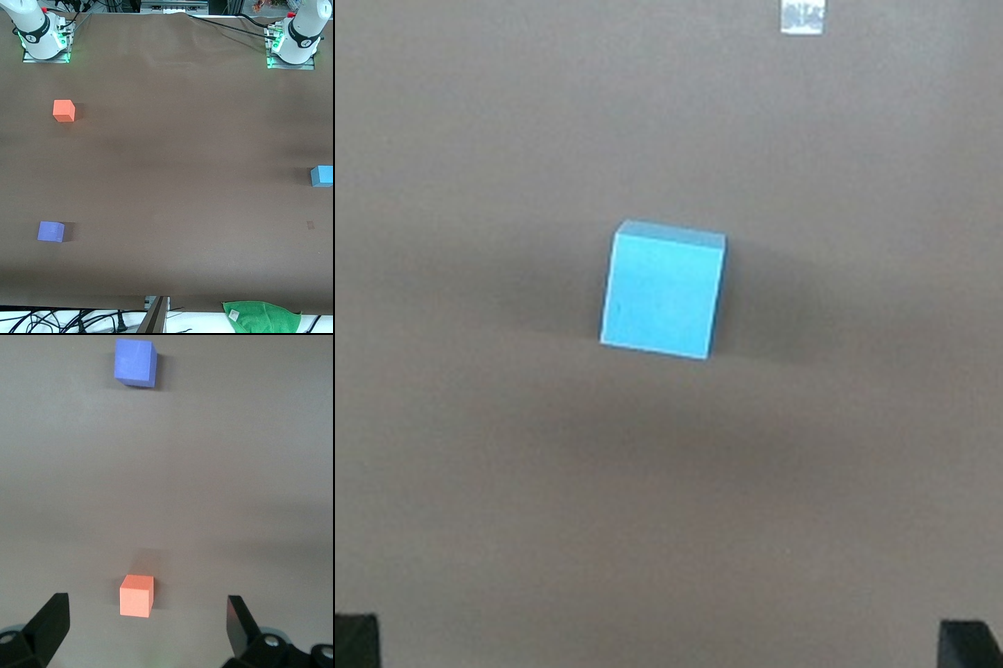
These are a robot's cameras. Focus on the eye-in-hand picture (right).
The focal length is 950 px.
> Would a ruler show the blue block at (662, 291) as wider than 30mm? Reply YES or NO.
YES.
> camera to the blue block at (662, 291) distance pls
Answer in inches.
The camera is 20.3in from the blue block at (662, 291).
